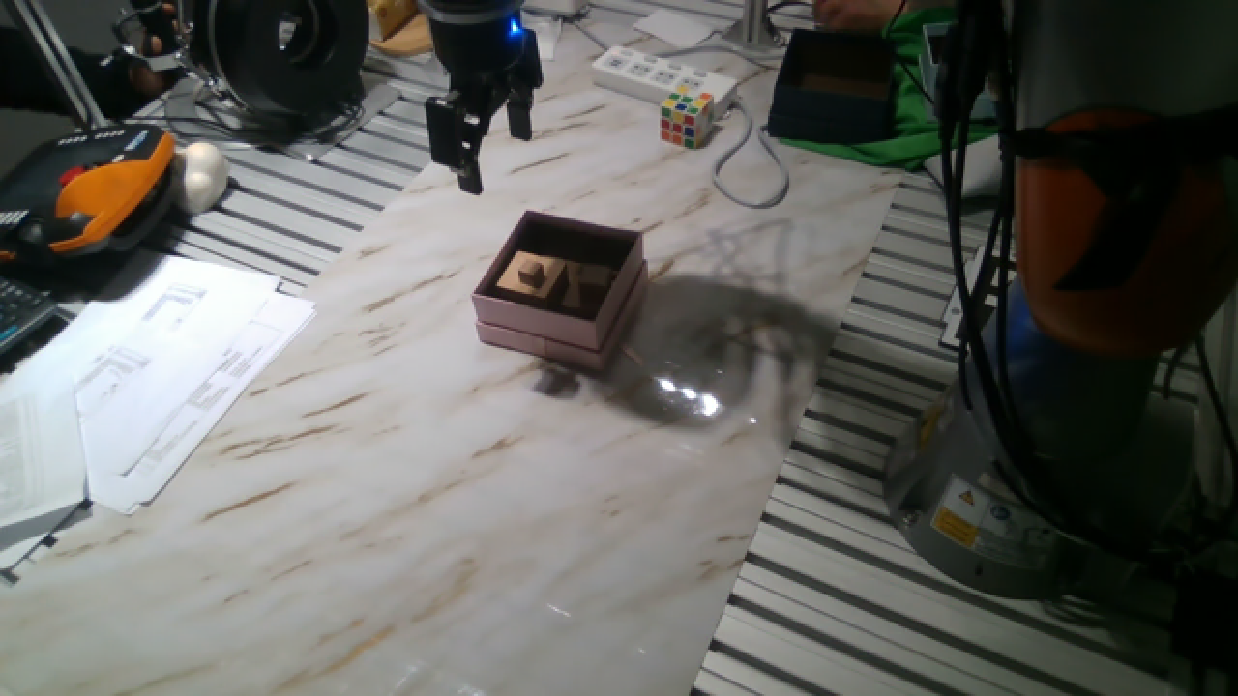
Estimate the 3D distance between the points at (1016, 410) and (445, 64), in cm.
53.1
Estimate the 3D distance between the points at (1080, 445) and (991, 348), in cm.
9.5
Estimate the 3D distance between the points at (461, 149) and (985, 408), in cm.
47.5
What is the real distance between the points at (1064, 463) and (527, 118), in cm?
55.2
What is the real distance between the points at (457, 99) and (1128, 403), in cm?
57.5
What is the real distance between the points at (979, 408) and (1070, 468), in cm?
7.8
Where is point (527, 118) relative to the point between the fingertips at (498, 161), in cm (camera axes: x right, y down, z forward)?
2.7, -4.2, 0.5
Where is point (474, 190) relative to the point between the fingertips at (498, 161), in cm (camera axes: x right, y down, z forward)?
-1.6, 3.4, -3.7
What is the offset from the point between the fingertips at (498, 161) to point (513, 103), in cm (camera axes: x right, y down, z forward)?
1.5, -5.5, 0.0
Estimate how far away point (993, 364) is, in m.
0.689
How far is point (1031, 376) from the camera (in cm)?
67.2
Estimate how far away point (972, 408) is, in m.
0.698
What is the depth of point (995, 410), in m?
0.682
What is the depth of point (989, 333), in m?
0.699
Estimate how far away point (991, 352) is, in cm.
69.3
